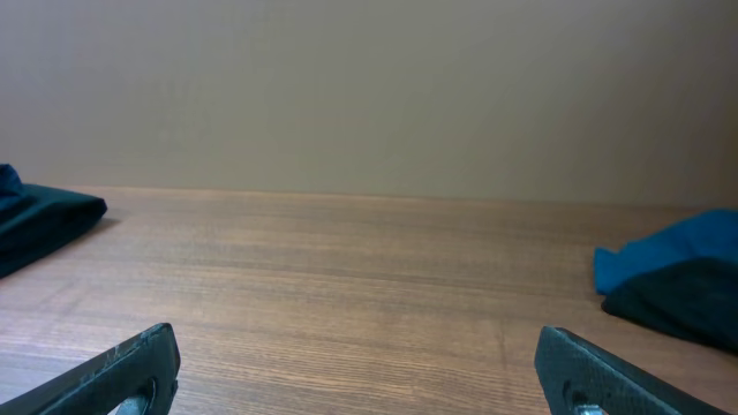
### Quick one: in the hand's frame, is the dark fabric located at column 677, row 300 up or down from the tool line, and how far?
down: 0.150 m

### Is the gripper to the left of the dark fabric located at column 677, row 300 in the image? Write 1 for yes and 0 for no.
1

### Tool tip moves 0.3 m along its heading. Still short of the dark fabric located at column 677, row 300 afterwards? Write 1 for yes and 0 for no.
0

